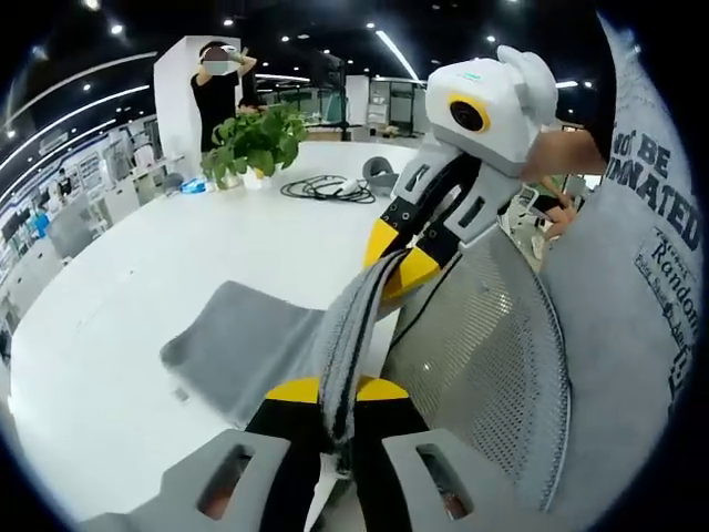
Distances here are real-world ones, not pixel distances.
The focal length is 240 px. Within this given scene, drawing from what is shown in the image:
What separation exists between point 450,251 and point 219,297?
0.355 m

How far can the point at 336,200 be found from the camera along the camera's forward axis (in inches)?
26.46

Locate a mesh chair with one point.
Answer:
(487, 366)

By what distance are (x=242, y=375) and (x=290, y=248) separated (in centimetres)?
27.9

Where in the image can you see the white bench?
(133,266)

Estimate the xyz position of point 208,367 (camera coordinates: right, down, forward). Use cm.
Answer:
(-18.0, 12.8, 25.2)

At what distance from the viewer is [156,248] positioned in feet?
1.578

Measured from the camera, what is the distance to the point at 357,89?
4.902 meters

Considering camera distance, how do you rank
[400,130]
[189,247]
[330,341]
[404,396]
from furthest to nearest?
[400,130], [189,247], [330,341], [404,396]

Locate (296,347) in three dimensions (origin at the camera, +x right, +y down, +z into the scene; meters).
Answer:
(-0.064, 0.101, 0.288)

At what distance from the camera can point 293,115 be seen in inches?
26.36

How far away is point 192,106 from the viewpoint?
6.694 ft

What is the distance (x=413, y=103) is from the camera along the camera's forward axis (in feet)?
15.824

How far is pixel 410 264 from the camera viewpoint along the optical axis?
15.3cm

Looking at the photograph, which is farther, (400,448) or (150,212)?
(150,212)

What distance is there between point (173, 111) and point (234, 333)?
3839 mm

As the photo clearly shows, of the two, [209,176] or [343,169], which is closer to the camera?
[209,176]

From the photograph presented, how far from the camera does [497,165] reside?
0.120 m

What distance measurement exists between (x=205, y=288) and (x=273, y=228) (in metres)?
0.226
